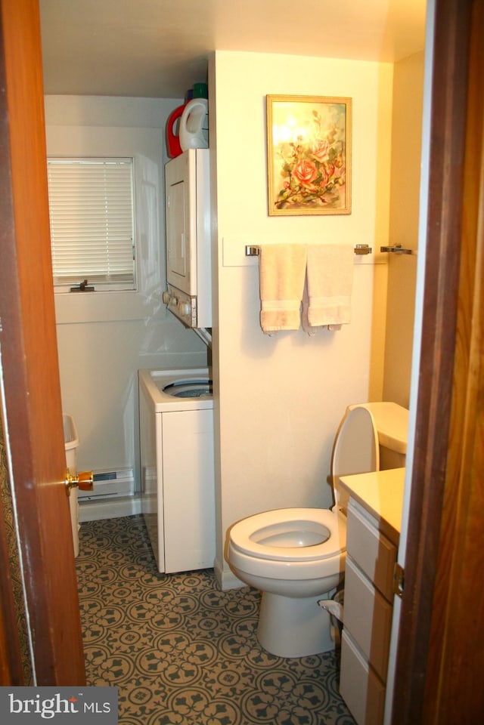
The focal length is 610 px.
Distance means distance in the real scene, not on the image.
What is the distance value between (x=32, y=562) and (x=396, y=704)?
0.69 m

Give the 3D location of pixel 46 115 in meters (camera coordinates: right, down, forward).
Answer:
(-0.99, -1.25, 3.09)

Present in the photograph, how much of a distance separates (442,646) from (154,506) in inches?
80.2

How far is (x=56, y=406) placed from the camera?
1.24 meters

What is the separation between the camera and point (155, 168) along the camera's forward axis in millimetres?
3328

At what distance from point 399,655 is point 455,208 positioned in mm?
769

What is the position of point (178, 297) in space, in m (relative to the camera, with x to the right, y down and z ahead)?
(-0.31, -0.31, 2.98)

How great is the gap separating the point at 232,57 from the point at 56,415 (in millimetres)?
1814

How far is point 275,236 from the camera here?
258 cm

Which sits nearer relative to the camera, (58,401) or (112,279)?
(58,401)

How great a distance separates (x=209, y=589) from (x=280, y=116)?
208 cm

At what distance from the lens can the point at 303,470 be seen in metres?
2.83

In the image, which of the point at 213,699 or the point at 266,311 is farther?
the point at 266,311

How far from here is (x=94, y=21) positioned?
2.11 meters

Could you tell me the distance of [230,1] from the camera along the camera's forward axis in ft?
6.41

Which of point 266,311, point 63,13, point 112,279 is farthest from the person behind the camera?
point 112,279

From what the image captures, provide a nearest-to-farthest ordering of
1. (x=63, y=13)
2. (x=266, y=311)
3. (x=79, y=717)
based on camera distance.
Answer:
(x=79, y=717) < (x=63, y=13) < (x=266, y=311)

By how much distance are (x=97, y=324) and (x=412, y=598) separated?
2655mm

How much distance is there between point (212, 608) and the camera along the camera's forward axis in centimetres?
264

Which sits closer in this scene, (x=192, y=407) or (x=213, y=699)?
(x=213, y=699)

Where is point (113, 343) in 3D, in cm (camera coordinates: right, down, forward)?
(-72, -10, 342)

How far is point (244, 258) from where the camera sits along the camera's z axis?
255cm

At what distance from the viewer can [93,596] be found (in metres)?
2.72
